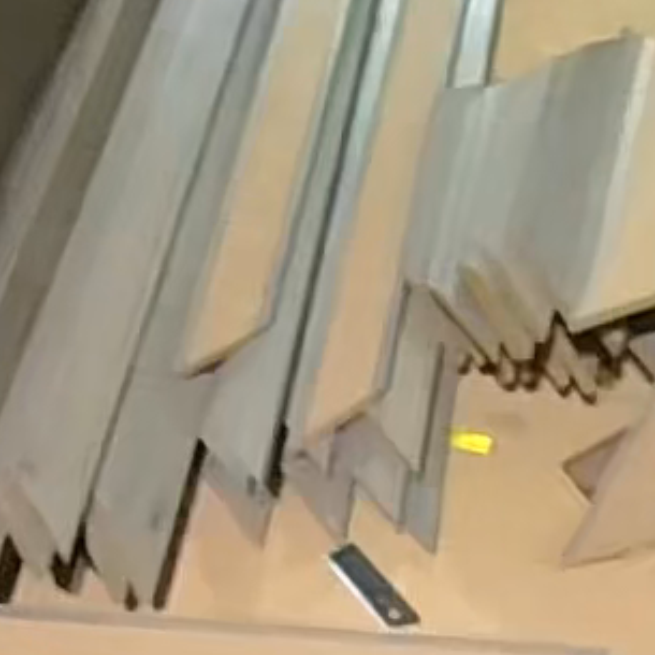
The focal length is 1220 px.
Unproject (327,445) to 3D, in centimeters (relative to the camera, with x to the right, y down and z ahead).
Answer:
(0.0, 6.3, 64.6)

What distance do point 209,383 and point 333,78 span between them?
239mm

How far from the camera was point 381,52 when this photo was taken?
812 mm

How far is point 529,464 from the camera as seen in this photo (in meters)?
0.647

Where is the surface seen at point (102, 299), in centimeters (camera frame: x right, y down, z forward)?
(-12.3, -1.5, 67.1)

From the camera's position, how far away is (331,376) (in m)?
0.663

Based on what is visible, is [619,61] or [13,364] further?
[619,61]

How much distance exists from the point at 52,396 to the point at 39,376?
0.045 feet

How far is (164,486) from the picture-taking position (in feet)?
2.058

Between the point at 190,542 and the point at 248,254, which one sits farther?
the point at 248,254

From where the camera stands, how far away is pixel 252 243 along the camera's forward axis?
0.713 metres

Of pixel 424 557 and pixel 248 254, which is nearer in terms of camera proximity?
pixel 424 557

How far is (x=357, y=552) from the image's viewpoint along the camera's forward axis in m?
0.632

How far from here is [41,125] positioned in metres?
0.727

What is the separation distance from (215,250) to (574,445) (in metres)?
0.231

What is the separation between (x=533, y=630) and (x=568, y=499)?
0.074m

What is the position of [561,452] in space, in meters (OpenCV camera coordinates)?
(0.125, 0.067, 0.648)

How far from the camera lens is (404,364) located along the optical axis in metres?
0.670

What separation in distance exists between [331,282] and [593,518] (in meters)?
0.201

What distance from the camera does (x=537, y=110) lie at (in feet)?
2.296

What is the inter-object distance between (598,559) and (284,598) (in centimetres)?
16.0
